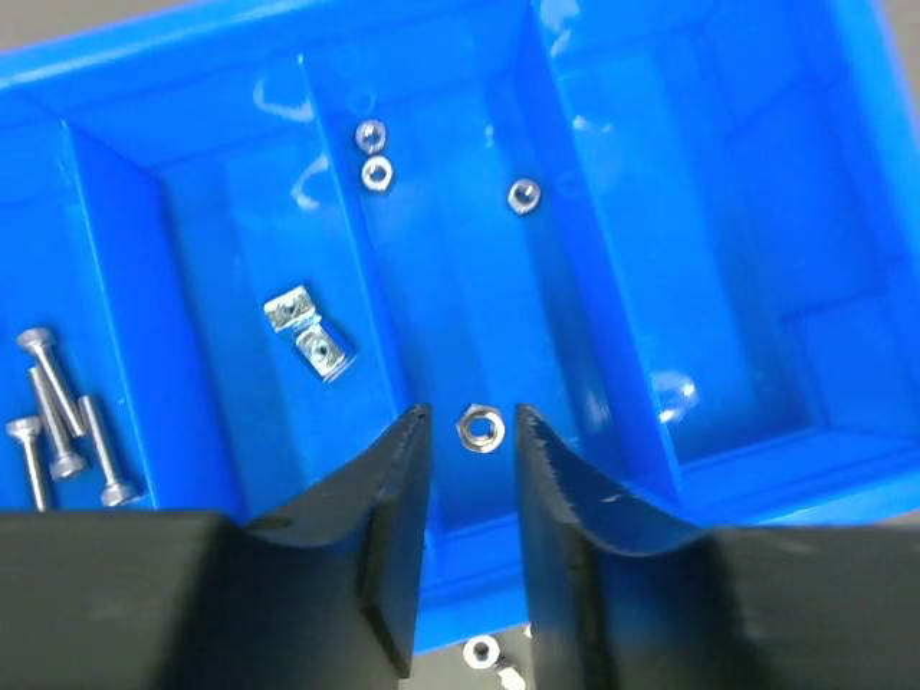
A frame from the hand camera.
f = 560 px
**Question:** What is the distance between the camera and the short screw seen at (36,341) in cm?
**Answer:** 23.0 cm

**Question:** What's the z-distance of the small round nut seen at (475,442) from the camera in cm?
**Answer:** 23.5 cm

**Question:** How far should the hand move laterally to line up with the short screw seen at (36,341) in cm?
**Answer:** Left by 18.0 cm

